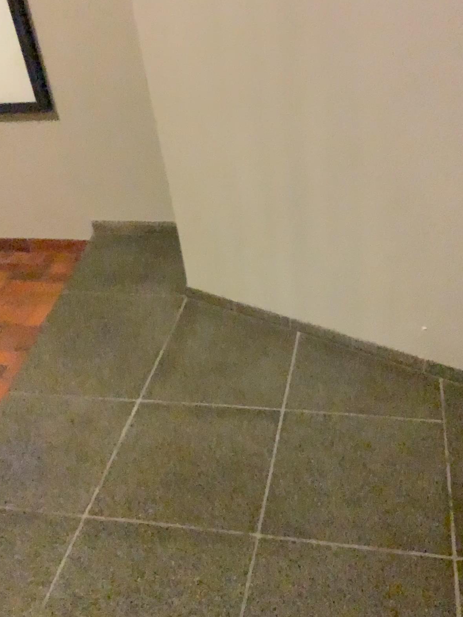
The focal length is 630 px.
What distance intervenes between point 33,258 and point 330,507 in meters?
2.60

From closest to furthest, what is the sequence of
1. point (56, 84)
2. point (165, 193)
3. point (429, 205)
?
point (429, 205), point (56, 84), point (165, 193)

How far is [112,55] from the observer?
10.3ft

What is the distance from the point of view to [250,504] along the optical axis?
2.03m

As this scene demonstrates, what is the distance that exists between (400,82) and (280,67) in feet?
1.41

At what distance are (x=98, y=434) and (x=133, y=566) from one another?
60 cm

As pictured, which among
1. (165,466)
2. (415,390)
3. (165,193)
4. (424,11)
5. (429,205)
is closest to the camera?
(424,11)

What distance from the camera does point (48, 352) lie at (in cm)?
283

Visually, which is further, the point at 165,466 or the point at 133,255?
the point at 133,255

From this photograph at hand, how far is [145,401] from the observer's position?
8.15 feet

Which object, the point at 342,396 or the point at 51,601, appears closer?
the point at 51,601

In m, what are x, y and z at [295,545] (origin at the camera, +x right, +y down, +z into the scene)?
(0.19, 0.72, 1.88)

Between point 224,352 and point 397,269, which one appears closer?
point 397,269

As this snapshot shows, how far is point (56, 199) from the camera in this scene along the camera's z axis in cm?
371

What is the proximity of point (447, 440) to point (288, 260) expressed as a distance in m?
0.93

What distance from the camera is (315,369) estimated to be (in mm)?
2526

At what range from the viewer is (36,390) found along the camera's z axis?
262 cm

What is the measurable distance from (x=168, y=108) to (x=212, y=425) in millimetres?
1267

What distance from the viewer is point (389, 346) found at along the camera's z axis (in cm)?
250

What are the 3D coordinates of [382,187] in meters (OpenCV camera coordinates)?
(0.52, -0.41, 2.14)

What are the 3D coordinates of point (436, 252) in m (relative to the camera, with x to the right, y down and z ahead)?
(0.71, -0.19, 2.15)

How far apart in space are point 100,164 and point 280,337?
5.03ft

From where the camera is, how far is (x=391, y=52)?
187 centimetres
